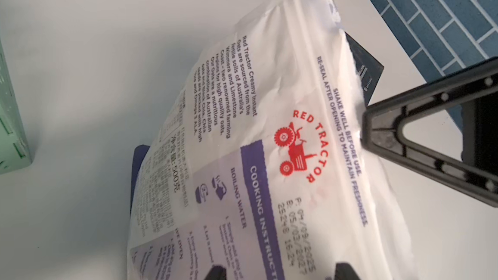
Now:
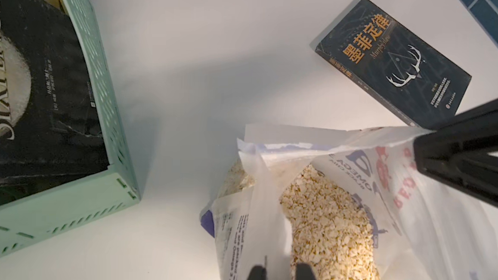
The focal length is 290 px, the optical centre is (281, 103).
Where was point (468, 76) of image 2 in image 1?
[381, 66]
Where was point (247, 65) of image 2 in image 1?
[173, 31]
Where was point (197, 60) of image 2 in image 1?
[113, 17]
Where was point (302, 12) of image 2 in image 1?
out of view
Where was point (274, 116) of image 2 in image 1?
hidden
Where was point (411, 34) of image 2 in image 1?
hidden
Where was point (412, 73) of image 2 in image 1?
hidden
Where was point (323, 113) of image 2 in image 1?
hidden
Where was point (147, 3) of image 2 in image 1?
out of view
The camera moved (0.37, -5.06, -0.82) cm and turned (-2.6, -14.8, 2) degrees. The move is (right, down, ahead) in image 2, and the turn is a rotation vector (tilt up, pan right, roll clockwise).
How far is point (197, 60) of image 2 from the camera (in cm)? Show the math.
Same point in image 1: (113, 17)
Lens distortion: small, but non-square pixels can throw off triangulation
Estimated depth ≈ 37.5 cm
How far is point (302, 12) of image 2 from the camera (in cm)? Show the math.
Same point in image 1: out of view, so can't triangulate
Estimated depth ≈ 45.5 cm
